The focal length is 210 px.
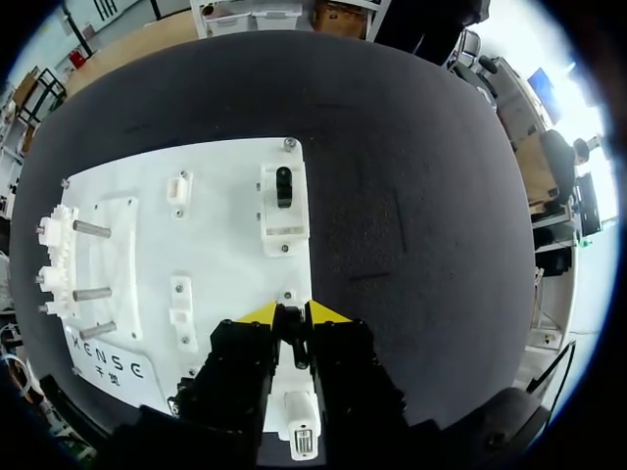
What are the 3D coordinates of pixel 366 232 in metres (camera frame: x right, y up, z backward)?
(0.051, -0.003, -0.158)

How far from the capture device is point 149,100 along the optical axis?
6.15 inches

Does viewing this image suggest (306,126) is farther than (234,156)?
Yes

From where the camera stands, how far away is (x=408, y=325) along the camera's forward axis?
0.492 feet

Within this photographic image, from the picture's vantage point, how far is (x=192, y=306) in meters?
0.127

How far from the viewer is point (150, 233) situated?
0.427 ft

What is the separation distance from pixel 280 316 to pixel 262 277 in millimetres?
46

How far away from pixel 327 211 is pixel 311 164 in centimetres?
4.1

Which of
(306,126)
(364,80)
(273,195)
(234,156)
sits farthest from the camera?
(364,80)

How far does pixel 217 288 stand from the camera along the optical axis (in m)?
0.131

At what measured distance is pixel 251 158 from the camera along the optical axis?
5.85 inches

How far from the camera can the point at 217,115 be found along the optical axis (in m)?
0.161

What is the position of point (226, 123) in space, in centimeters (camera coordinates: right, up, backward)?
(-6.7, 9.4, -16.0)

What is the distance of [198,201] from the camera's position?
5.47 inches

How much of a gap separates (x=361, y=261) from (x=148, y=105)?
27.6cm

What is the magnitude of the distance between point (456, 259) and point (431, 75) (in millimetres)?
295

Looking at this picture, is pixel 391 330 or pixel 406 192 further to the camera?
pixel 406 192
